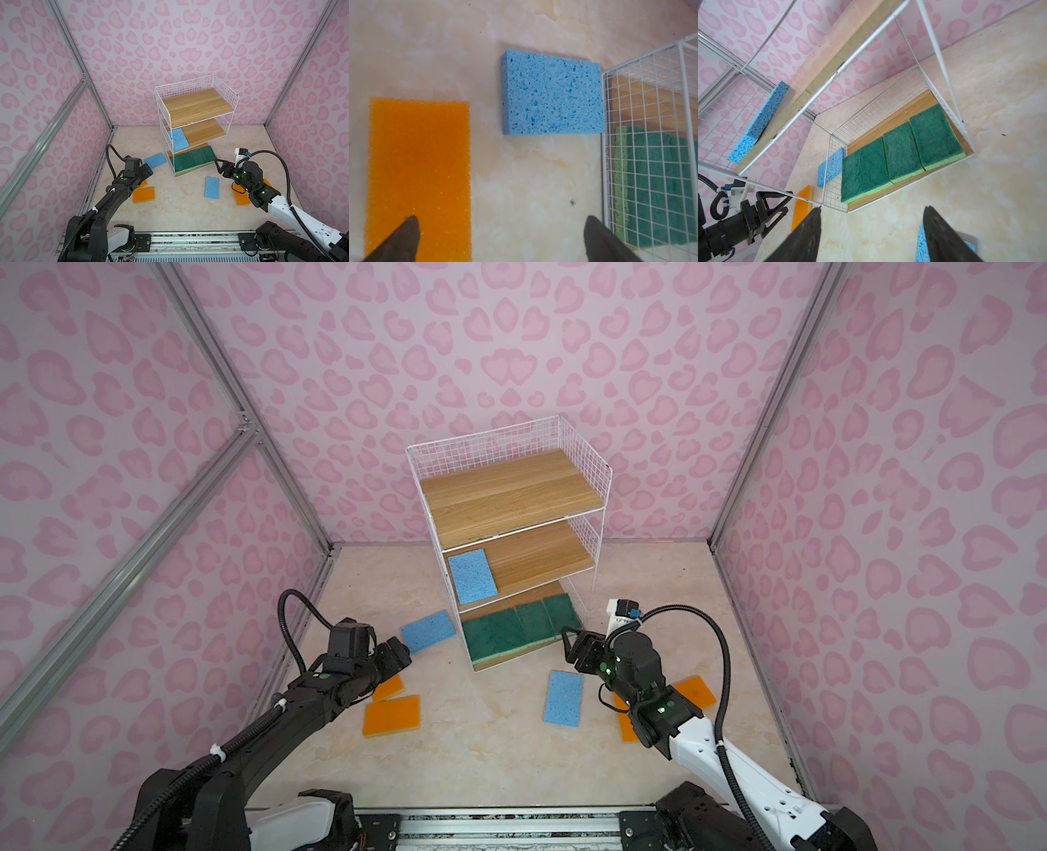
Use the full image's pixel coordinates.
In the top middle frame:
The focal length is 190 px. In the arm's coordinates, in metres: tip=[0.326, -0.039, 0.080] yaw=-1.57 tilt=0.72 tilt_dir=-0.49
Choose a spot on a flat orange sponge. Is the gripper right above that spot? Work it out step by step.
Flat orange sponge: pixel (419, 178)
Going straight down, the gripper lands at: (470, 201)
Gap right in the picture ≈ -0.037 m
Gap up in the picture ≈ 0.018 m
Picture right, in the arm's axes = (cos(yaw), sin(yaw)) = (cos(-1.57), sin(-1.57)) = (0.001, -1.000)
Picture up, in the arm's axes = (-sin(yaw), cos(yaw)) = (1.000, 0.001)
Move = gap right * picture right + gap up * picture up = -0.037 * (0.001, -1.000) + 0.018 * (1.000, 0.001) = (0.018, 0.037) m
Goal = tip + move = (0.326, -0.039) + (0.018, 0.037) = (0.344, -0.002) m
Distance to move = sqrt(0.018^2 + 0.037^2) = 0.041 m
Lined up (within 0.02 m)? 0.041 >= 0.02, so no
